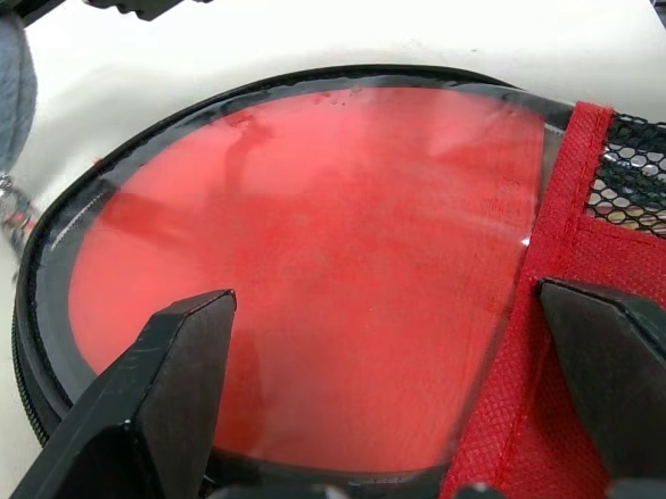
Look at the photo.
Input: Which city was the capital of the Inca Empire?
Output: The capital of the Inca Empire was Cusco.
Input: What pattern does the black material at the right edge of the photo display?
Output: It displays a net-like pattern of small open holes.
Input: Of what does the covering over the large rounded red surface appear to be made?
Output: It appears to be made of clear, flexible plastic.
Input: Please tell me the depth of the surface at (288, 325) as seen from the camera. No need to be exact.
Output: 115 millimetres
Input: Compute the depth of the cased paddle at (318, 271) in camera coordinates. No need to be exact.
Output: 125 millimetres
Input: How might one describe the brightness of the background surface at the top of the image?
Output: The background surface there is very bright and appears nearly white.
